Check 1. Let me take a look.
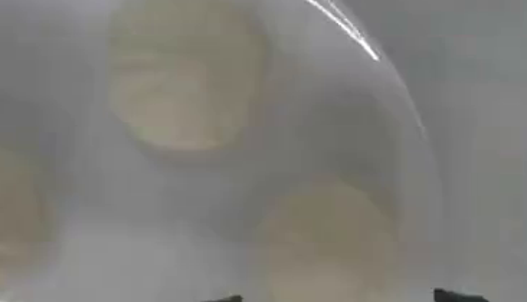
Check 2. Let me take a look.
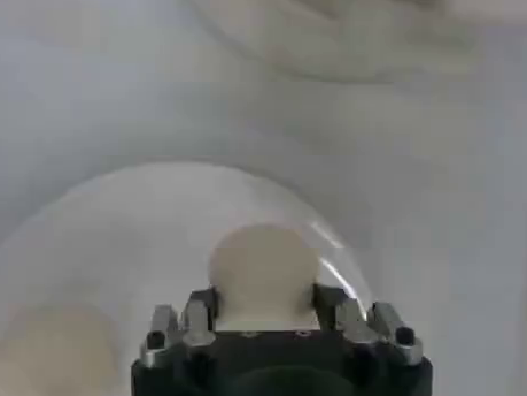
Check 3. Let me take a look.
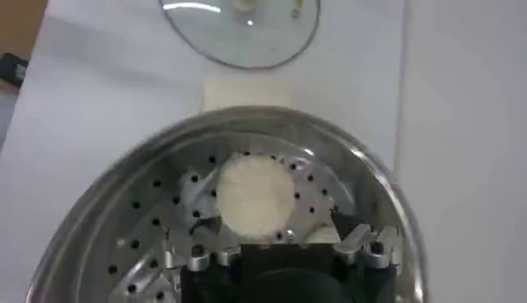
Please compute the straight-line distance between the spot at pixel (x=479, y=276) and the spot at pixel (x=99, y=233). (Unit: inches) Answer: Estimated: 25.7 inches.
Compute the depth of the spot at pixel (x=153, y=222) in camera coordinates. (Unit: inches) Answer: 9.4 inches.
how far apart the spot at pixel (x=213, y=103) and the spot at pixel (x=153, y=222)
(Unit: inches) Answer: ~4.7 inches
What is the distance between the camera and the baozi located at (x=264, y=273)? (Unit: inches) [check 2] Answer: Roughly 7.3 inches.
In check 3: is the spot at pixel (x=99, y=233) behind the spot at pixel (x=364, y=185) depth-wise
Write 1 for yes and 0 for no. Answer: 0
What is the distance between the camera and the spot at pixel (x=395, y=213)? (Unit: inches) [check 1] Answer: Depth: 10.5 inches.
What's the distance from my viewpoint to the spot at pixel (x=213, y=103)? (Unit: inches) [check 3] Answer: Looks like 8.4 inches.
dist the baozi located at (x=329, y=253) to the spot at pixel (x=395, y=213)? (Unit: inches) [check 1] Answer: Best guess: 1.8 inches.
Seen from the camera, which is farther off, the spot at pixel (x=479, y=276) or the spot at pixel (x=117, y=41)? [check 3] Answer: The spot at pixel (x=479, y=276).
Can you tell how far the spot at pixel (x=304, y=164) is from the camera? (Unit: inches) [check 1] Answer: Looks like 10.3 inches.
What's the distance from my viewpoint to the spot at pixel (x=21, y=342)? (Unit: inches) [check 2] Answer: I'd estimate 9.5 inches.
